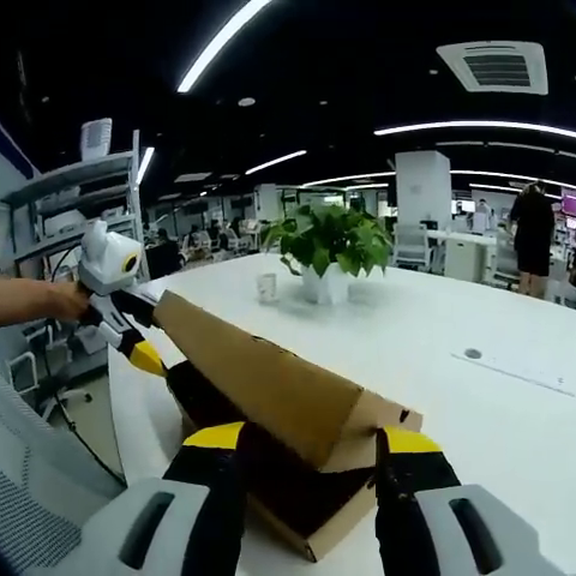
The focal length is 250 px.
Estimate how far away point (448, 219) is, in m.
4.646
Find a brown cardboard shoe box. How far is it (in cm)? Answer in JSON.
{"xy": [311, 455], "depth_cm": 9.1}
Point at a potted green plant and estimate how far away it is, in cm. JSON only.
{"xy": [335, 243], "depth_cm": 65.9}
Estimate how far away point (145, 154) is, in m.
2.838
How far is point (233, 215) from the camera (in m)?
5.943
